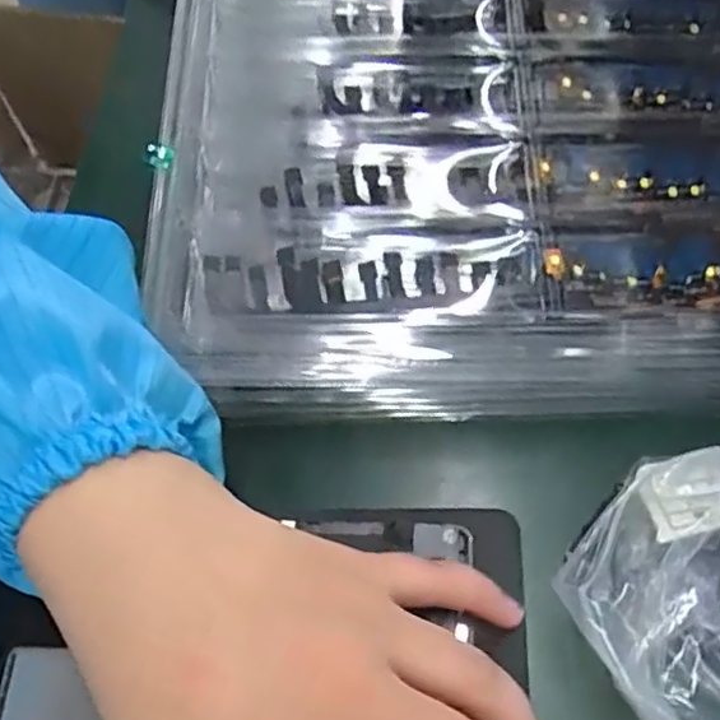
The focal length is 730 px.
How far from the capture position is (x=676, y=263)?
0.860 feet

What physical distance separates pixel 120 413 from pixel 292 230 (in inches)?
4.14

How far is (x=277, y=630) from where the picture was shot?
0.577ft

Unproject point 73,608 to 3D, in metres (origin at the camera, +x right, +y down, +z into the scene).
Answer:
(-0.072, 0.063, 0.181)

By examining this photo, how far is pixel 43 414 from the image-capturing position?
7.77 inches

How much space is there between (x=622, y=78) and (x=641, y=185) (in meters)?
0.052

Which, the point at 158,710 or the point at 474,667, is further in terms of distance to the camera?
the point at 474,667

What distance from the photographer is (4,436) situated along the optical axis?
0.634ft

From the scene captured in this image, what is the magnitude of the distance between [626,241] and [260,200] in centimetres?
13.5

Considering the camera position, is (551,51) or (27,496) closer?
(27,496)

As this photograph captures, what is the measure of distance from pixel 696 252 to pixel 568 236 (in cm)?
4.5

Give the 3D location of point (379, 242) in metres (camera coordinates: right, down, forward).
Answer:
(0.007, -0.039, 0.267)

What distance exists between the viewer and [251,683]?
0.544 feet

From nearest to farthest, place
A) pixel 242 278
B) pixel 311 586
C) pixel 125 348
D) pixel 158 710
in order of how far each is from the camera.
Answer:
pixel 158 710, pixel 311 586, pixel 125 348, pixel 242 278

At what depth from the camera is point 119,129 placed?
1.327ft

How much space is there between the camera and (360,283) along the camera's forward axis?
265mm

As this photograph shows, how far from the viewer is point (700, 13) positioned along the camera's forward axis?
32.8 centimetres

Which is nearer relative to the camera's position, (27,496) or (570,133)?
(27,496)

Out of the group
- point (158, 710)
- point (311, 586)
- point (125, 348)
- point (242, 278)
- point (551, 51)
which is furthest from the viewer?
point (551, 51)

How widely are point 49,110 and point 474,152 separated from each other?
23.65 inches

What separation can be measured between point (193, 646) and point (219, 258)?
5.91 inches

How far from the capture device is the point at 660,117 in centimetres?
29.8

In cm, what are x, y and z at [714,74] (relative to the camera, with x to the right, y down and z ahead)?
(14.4, -11.3, 31.2)
